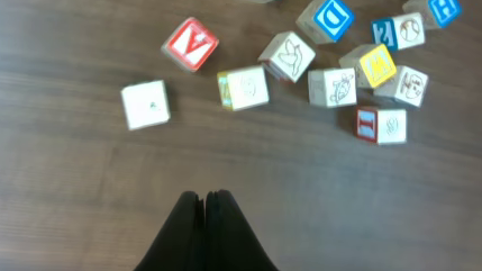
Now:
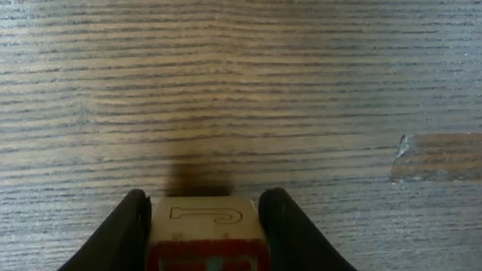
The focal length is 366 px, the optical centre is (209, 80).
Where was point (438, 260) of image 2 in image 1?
out of view
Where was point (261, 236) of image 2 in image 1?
on the gripper
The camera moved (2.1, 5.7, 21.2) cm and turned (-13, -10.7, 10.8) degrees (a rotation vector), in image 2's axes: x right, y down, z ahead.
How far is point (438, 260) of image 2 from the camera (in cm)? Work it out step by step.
Same point in image 1: out of view, so can't triangulate
Depth by eye: about 13.2 cm
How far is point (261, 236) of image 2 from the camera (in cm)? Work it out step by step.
Same point in image 1: it moves with the camera, so can't triangulate
Depth by eye: about 7.9 cm
